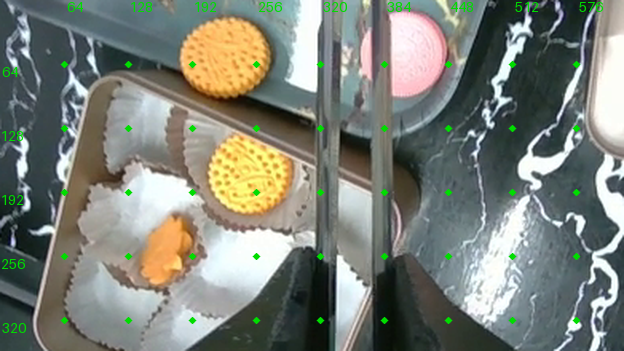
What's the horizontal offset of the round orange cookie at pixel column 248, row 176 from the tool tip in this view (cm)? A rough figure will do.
left by 6 cm
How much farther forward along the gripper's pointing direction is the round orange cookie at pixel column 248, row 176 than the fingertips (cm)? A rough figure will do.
15 cm
